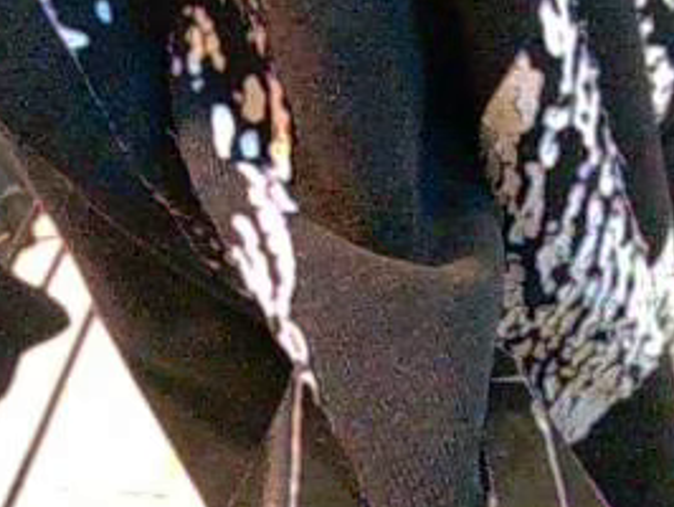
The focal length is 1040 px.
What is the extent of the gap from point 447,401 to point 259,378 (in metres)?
0.045

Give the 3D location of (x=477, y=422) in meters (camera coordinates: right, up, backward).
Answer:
(0.010, -0.013, -0.078)

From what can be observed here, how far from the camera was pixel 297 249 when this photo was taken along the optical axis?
0.083 m

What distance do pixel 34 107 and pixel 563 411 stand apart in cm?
6.0

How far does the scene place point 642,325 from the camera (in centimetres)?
10.3

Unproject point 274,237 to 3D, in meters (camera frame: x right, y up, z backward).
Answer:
(-0.005, 0.001, -0.084)

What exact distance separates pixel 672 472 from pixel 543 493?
0.050m

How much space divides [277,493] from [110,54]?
0.135 feet

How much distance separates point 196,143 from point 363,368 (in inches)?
1.00

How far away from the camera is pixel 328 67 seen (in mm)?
78

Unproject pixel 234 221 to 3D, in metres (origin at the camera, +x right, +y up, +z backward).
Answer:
(-0.009, 0.003, -0.086)

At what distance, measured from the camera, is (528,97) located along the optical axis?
8.1 centimetres

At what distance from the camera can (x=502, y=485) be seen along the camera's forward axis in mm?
77

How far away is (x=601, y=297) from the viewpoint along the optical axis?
9.6 centimetres

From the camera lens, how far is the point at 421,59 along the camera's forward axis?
0.079 meters

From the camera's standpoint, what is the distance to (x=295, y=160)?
3.30 inches

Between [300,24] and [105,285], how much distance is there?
0.052 meters

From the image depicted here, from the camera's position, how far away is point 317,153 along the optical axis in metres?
0.081
